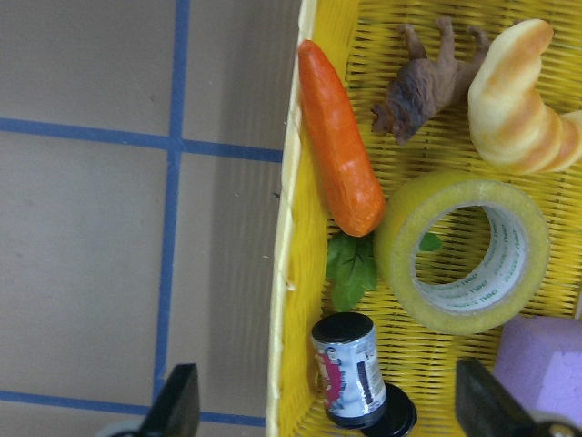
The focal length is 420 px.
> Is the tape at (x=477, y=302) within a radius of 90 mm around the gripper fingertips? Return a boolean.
False
